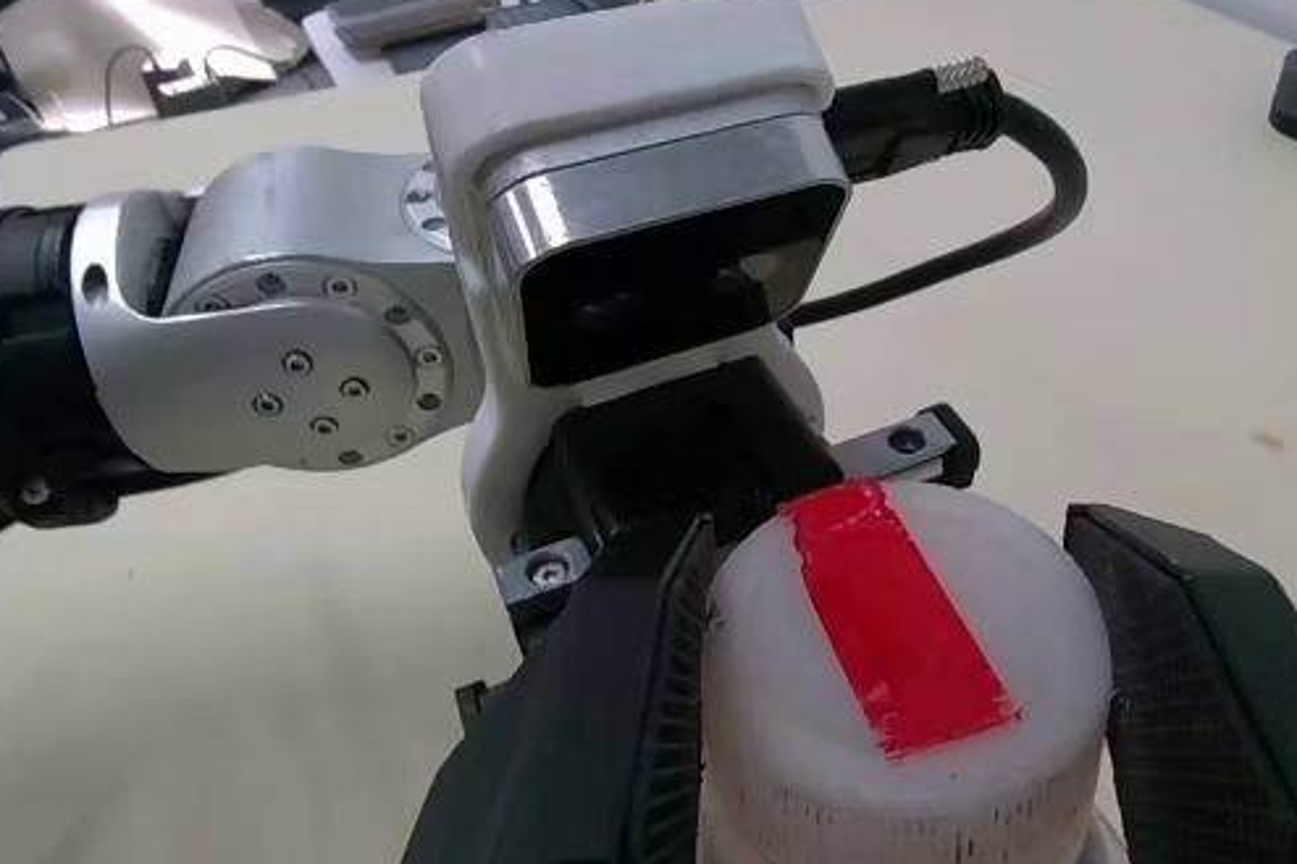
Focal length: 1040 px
Would tapping the red strip from the right move it closer to the middle of the image?
Yes.
Facing the same way as the lens, would the red strip be off to your right or left?
Right.
